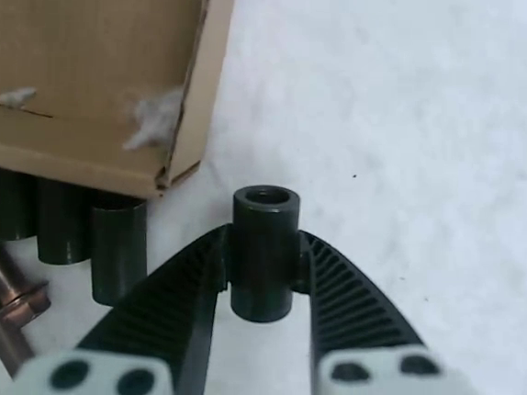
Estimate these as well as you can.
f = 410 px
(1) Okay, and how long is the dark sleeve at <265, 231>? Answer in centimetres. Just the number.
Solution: 3.9
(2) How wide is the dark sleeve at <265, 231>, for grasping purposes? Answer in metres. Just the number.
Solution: 0.019
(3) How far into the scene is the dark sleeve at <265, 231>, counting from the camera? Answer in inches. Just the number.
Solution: 4.3
